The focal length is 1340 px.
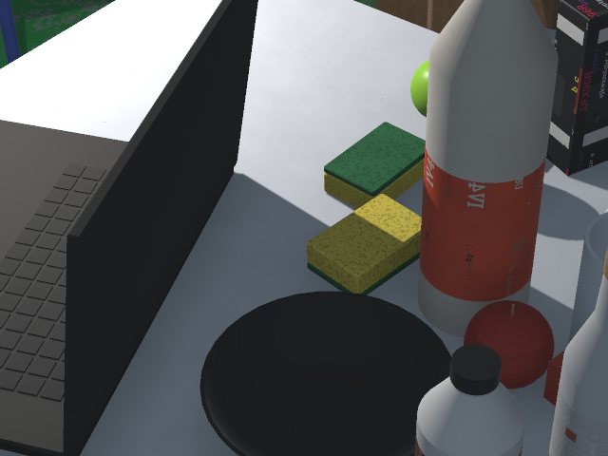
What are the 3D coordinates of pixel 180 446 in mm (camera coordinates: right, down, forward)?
(-89, 157, 966)

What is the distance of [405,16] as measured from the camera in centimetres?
288.8

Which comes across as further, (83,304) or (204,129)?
(204,129)

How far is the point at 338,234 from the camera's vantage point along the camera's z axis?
1.09m

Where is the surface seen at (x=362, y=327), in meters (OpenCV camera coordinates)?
(0.044, 0.075, 1.014)

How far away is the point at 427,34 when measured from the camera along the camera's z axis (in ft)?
4.50

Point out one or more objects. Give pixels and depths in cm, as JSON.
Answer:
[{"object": "sponge", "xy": [376, 166], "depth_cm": 116.2}, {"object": "laptop", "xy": [108, 237], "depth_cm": 86.1}]

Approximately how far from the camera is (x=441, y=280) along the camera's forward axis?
40.08 inches

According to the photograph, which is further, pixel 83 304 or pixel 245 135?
pixel 245 135

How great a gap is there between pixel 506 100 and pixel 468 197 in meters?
0.09

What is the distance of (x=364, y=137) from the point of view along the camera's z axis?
1.20 meters

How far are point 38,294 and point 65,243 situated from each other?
0.203 feet

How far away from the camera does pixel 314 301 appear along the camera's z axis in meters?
1.01

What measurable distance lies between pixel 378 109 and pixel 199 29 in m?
0.23

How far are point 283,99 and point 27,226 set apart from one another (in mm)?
292

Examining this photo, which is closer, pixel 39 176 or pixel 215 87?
pixel 215 87

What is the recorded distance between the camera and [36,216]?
3.760 ft

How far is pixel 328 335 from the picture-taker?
40.07 inches
